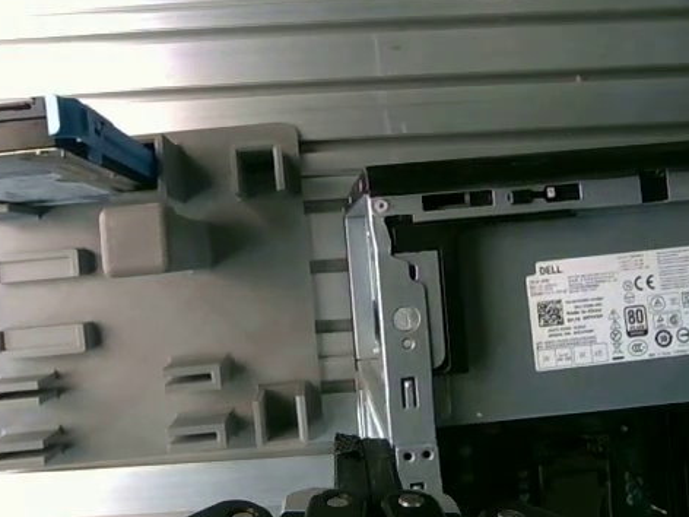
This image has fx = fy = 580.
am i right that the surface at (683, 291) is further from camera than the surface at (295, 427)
No.
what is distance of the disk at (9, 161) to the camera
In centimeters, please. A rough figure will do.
23
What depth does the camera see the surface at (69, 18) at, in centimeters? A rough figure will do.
37
